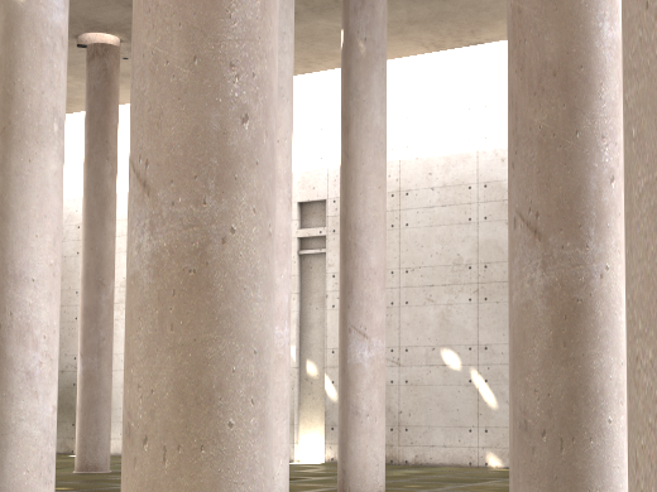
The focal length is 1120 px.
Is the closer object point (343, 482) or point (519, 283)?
point (519, 283)

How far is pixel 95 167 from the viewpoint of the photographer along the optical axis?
27384 millimetres

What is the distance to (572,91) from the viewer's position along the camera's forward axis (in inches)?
291

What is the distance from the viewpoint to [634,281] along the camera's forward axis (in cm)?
136

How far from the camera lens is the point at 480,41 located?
2756 cm

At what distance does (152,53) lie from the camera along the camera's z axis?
6.05 metres

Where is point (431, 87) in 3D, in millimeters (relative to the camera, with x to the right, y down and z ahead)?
(2777, -4251, 30265)

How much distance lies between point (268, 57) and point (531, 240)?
7.43 ft

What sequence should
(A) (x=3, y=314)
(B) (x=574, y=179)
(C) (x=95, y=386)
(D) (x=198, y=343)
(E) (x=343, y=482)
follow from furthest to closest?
(C) (x=95, y=386) → (E) (x=343, y=482) → (A) (x=3, y=314) → (B) (x=574, y=179) → (D) (x=198, y=343)

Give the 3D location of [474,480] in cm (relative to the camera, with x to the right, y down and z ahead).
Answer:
(312, 502, 2363)

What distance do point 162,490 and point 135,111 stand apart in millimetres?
2003

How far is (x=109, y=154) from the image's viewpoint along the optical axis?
90.3ft

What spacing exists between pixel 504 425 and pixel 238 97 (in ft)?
75.5

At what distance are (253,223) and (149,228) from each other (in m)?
0.53

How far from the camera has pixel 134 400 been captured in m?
5.85

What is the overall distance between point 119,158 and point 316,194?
772 centimetres

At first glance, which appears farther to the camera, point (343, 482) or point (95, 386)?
point (95, 386)

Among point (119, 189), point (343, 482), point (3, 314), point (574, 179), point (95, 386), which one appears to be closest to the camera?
point (574, 179)

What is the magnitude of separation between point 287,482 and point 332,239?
16365 mm

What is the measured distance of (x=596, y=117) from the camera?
24.2ft

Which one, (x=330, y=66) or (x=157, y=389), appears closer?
(x=157, y=389)

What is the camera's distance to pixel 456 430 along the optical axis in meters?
28.6

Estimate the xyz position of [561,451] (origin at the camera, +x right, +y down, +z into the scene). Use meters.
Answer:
(1.50, 1.32, 7.07)
